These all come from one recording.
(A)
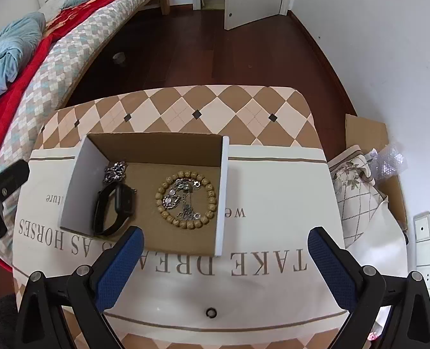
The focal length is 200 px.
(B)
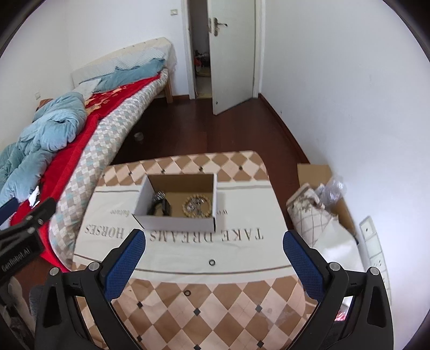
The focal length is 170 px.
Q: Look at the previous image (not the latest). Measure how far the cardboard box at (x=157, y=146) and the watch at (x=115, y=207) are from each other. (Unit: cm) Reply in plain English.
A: Just about 8.8 centimetres.
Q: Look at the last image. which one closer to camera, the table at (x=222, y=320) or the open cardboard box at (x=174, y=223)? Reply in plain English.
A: The table is nearer.
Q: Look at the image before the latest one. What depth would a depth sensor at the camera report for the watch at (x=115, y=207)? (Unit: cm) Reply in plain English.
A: About 21.0 centimetres.
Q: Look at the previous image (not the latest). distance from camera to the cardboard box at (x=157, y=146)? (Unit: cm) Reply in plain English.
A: Estimated at 22.8 centimetres.
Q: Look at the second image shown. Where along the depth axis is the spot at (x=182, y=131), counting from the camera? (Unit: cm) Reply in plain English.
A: Around 149.3 centimetres.
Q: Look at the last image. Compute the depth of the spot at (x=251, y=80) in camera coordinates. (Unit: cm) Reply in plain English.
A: Looks like 183.3 centimetres.
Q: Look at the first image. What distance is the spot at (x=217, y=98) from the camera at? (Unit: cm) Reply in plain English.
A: Depth: 31.4 centimetres.
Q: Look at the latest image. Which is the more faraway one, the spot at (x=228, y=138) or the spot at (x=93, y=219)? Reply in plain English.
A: The spot at (x=228, y=138) is further.
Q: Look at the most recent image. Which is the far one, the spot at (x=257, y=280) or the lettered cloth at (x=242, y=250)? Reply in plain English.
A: Probably the lettered cloth at (x=242, y=250).
